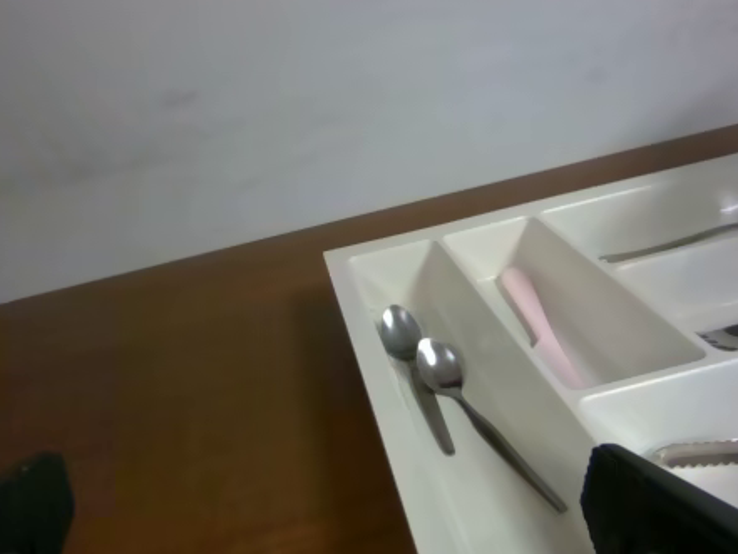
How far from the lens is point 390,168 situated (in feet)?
2.03

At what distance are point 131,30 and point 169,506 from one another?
0.43m

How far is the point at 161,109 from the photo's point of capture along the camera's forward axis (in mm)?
536

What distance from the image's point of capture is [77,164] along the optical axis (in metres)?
0.54

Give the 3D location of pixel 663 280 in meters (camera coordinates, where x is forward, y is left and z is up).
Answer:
(0.380, -0.199, -0.002)

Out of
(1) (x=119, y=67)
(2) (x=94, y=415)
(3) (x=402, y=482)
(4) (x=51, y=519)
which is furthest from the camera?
(1) (x=119, y=67)

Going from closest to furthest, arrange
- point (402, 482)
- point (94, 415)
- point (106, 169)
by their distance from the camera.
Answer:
point (402, 482) → point (94, 415) → point (106, 169)

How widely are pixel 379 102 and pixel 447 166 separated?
0.363 ft

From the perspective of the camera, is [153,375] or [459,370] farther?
[153,375]

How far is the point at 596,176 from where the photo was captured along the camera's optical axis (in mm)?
623

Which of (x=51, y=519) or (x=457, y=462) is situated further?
(x=457, y=462)

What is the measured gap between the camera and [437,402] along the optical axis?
34.9cm

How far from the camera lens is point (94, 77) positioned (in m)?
0.51

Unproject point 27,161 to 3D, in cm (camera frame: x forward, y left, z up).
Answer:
(52.7, 34.7, 11.7)

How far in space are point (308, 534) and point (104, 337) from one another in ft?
1.00

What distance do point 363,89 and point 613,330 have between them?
35.7 centimetres

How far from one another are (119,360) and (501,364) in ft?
1.03

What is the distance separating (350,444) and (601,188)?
30.5 cm

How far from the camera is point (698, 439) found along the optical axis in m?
0.29

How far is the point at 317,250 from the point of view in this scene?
0.57m

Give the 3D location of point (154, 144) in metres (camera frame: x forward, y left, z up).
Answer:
(0.549, 0.222, 0.137)

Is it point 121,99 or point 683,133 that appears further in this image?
point 683,133

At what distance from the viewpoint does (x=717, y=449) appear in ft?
0.94
